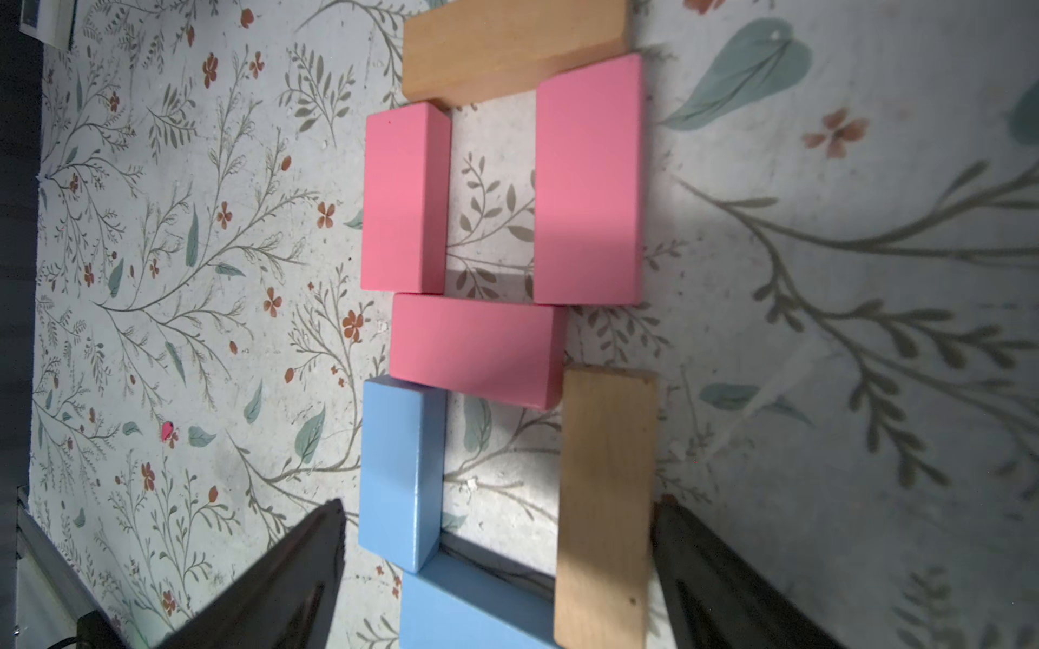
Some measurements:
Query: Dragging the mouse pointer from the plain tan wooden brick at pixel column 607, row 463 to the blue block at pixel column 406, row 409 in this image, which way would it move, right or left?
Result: left
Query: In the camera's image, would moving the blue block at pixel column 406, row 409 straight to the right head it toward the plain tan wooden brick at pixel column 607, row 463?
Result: yes
